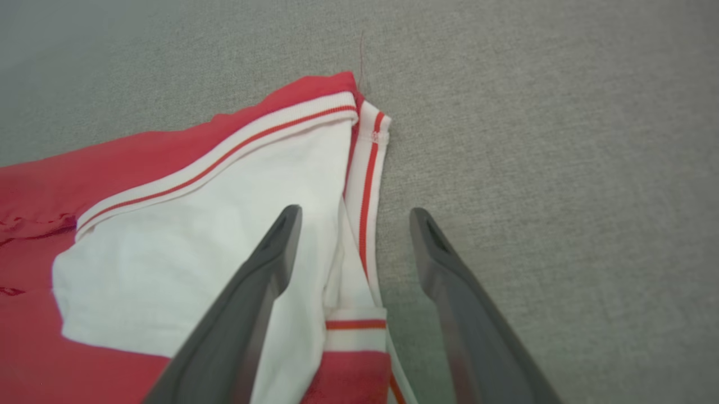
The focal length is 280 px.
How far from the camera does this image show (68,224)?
0.156 metres

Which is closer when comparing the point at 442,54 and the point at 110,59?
the point at 442,54

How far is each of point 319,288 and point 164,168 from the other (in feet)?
0.392

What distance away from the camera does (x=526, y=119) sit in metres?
0.136

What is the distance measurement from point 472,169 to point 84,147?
267 mm

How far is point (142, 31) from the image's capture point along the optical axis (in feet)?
0.823

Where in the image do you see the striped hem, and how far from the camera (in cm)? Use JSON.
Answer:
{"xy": [368, 185], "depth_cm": 13.5}

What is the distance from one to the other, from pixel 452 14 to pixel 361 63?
0.066 meters

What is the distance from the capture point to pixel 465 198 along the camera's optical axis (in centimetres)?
12.9

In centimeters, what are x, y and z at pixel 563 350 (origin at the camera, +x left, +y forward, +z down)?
(-8.2, 10.5, 6.1)

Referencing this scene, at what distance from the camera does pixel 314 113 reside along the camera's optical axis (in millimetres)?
135

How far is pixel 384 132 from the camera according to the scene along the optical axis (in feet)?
0.436

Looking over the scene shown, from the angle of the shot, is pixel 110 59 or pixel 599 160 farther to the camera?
pixel 110 59

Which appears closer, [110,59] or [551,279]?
[551,279]

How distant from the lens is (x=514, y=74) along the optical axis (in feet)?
0.477

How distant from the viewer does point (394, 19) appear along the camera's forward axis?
0.577ft

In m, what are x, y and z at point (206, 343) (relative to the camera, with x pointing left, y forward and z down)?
(0.033, 0.059, 0.032)

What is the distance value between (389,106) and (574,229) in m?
0.107
